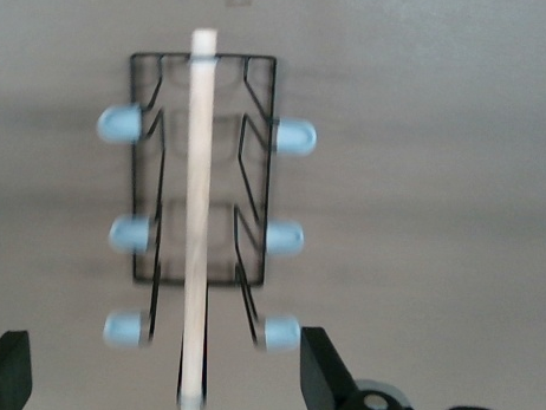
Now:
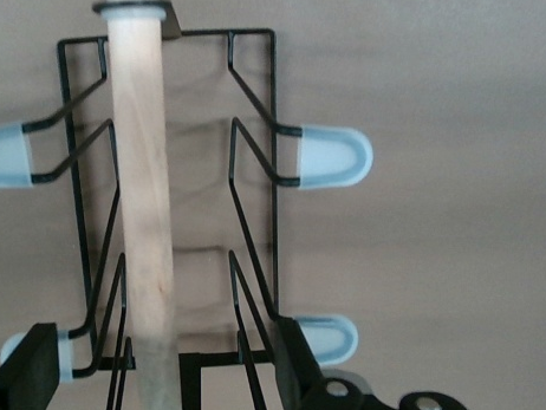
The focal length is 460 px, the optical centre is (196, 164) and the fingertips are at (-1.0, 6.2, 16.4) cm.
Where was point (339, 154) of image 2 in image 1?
[298, 135]
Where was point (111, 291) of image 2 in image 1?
[157, 230]
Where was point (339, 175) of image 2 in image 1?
[297, 148]
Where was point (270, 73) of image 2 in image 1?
[271, 86]
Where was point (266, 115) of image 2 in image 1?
[264, 113]
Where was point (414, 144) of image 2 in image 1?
[366, 141]
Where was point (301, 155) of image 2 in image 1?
[277, 137]
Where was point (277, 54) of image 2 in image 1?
[277, 73]
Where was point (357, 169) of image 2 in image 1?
[306, 143]
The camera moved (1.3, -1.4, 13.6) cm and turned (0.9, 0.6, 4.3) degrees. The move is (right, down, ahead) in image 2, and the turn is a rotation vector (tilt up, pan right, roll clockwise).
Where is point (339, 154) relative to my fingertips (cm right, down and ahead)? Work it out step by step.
In image 1: (298, 135)
Lens distortion: small
With the camera's turn undone = (298, 135) rotated by (-0.9, -0.6, -4.3) degrees = (291, 135)
Disparity in x = 291 - 339 = -48 px
Pixels from centre = 291 - 196 = 95 px
Depth = (focal length · move right - pixels from centre · move ahead) / disparity = (460 · 1.3 - 95 · 13.6) / (-48) = (598 - 1292) / (-48) = -694 / (-48) = 14.5 cm
Right of the camera = (x - centre x) · depth / focal length = (339 - 196) · 14.5 / 460 = 4.5 cm
Down from the camera = (y - centre y) · depth / focal length = (154 - 164) · 14.5 / 460 = -0.3 cm
Offset = (right, down, depth) - fingertips = (4.5, -0.3, 14.5) - (-1.0, 6.2, 16.4) = (5.5, -6.5, -1.9) cm
Would the fingertips close on that exact spot? no
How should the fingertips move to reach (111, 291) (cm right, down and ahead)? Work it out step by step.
In image 1: (157, 230)
Lens distortion: small
With the camera's turn undone = (157, 230) rotated by (-0.9, -0.6, -4.3) degrees = (157, 240)
Disparity in y = 240 - 291 = -51 px
Pixels from centre = 240 - 164 = 76 px
Depth = (focal length · move down - pixels from centre · move ahead) / disparity = (460 · (-1.4) - 76 · 13.6) / (-51) = (-644 - 1033.6) / (-51) = -1677.6 / (-51) = 32.9 cm
Right of the camera = (x - centre x) · depth / focal length = (111 - 196) · 32.9 / 460 = -6.1 cm
Down from the camera = (y - centre y) · depth / focal length = (291 - 164) · 32.9 / 460 = 9.1 cm
Offset = (right, down, depth) - fingertips = (-6.1, 9.1, 32.9) - (-1.0, 6.2, 16.4) = (-5.1, 2.9, 16.5) cm
Would the fingertips close on that exact spot? no
